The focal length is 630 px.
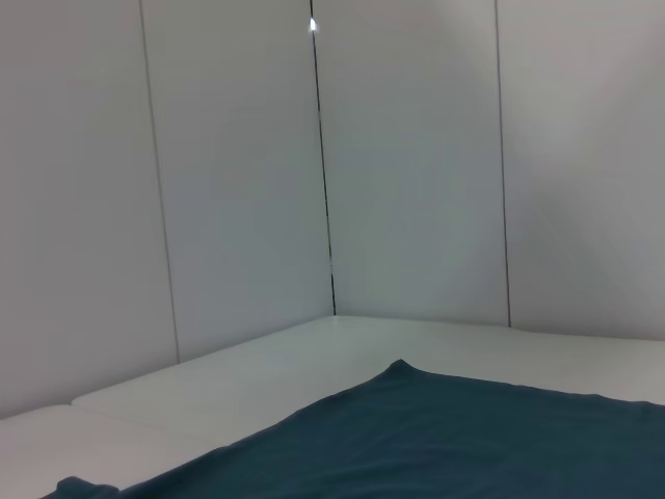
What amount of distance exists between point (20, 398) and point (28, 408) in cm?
1.8

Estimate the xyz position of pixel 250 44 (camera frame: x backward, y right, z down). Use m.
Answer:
(-1.175, -0.162, -0.385)

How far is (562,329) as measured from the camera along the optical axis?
1.02m

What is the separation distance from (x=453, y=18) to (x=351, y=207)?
0.40 metres

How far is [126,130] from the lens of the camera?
98.7 centimetres

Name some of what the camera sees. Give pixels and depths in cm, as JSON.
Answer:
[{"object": "white table", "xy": [261, 385], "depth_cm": 86.7}]

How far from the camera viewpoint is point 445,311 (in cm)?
116.1

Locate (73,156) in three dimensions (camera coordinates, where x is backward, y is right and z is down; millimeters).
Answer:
(-924, -385, -139)

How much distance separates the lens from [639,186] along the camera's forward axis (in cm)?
92.3

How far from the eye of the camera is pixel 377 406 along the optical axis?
2.382 ft

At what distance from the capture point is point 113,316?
0.97 m

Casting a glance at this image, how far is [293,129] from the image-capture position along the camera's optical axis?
125.4cm

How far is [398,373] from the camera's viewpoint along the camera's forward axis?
0.84 m

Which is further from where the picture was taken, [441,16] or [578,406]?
[441,16]

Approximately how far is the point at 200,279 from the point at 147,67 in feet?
1.17

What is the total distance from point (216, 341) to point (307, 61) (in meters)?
0.59

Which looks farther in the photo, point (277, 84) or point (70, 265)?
point (277, 84)

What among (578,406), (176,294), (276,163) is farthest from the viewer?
(276,163)
